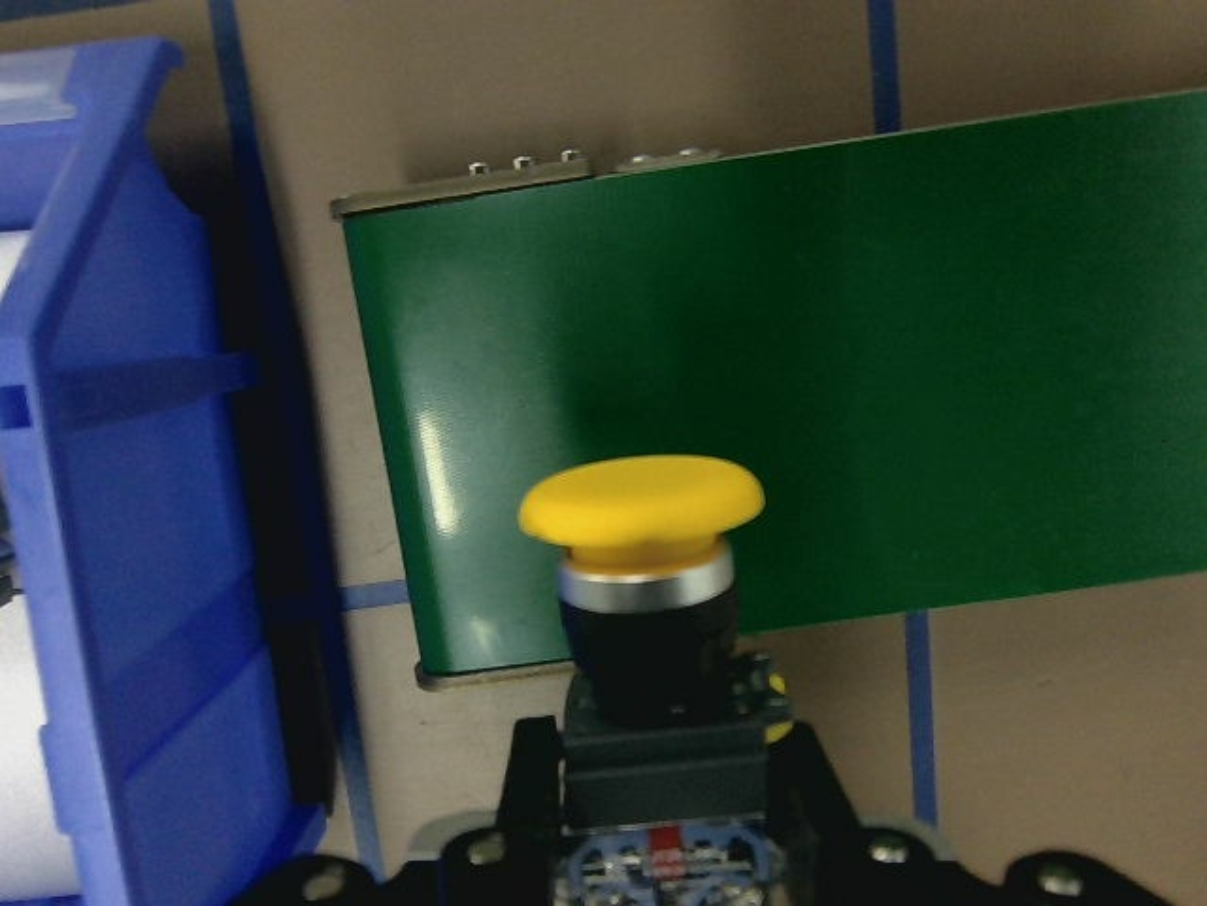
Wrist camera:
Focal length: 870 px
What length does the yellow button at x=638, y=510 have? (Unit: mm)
42

